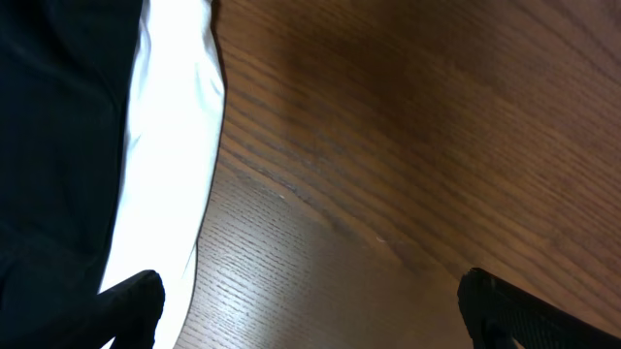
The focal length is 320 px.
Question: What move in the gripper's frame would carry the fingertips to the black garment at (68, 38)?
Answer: Left: 15.0 cm, up: 6.3 cm and forward: 13.9 cm.

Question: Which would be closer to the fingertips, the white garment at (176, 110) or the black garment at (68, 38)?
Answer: The white garment.

